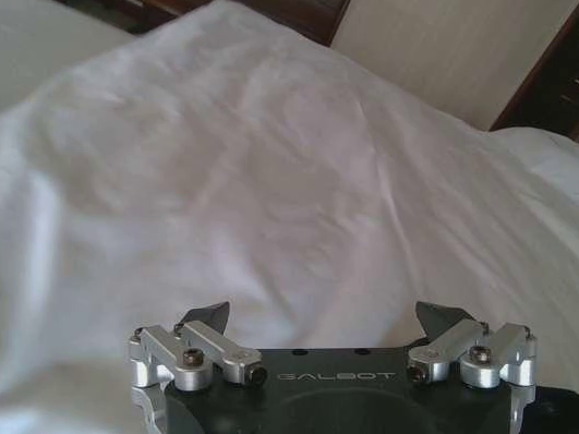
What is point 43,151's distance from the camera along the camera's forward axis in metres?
0.328

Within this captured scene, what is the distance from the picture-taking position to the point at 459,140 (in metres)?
1.036

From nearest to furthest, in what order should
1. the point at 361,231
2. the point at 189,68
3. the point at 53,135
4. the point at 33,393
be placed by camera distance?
the point at 33,393 → the point at 53,135 → the point at 361,231 → the point at 189,68

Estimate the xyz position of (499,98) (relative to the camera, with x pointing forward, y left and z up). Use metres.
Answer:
(3.293, -1.643, 0.925)

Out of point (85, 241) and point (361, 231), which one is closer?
point (85, 241)

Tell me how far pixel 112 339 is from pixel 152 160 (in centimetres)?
18.5

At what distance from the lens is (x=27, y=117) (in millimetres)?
371

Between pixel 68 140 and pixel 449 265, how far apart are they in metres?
0.394

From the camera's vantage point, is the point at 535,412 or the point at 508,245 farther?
the point at 508,245

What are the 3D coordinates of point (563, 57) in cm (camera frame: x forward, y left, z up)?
(296.3, -193.8, 113.3)

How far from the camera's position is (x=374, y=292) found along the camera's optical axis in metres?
0.365

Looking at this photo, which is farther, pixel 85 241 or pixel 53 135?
pixel 53 135

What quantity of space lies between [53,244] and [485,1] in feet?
11.294

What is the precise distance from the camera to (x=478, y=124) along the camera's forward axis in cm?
340.3

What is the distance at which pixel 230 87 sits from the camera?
0.657m

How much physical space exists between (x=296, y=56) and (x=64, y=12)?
2.107ft

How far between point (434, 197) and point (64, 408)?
55.0 cm

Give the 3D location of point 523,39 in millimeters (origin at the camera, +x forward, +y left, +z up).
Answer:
(3074, -1718, 1301)

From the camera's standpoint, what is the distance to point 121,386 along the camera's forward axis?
216 mm

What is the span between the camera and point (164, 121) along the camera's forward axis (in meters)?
0.457

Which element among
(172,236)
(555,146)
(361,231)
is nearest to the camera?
(172,236)

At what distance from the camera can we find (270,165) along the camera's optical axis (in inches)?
19.03

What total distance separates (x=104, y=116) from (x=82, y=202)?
149mm
